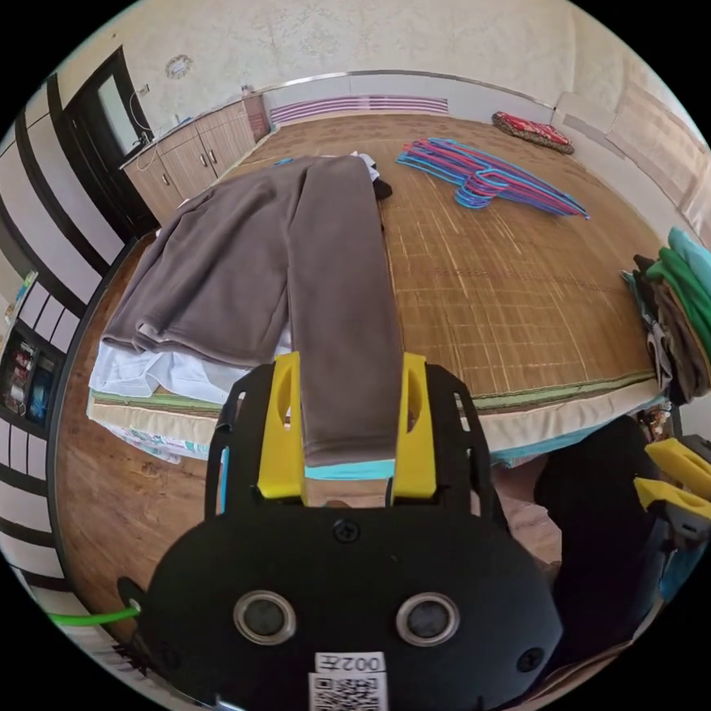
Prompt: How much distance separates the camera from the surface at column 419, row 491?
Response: 6.1 cm

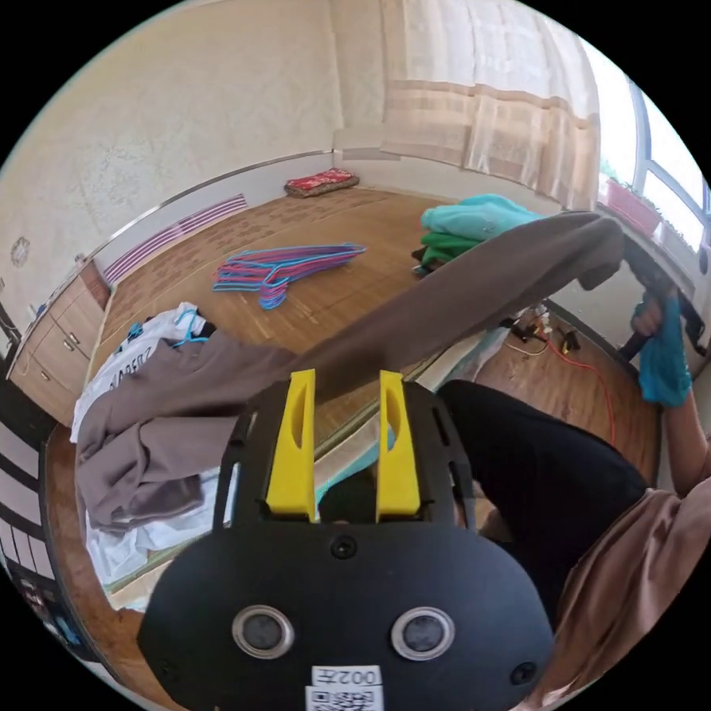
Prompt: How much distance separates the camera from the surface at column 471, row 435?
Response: 34.3 cm

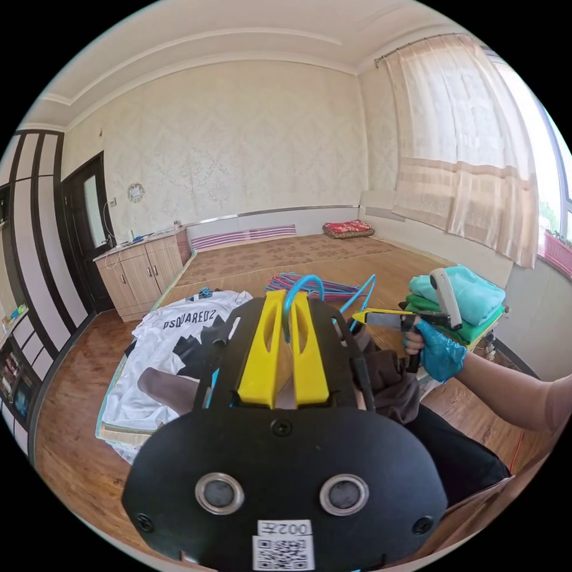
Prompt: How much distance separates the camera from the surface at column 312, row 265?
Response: 141.7 cm

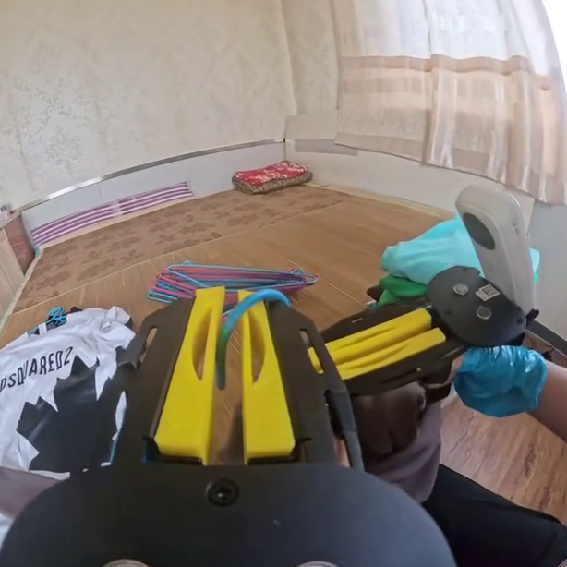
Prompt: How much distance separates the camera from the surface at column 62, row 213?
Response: 156.9 cm

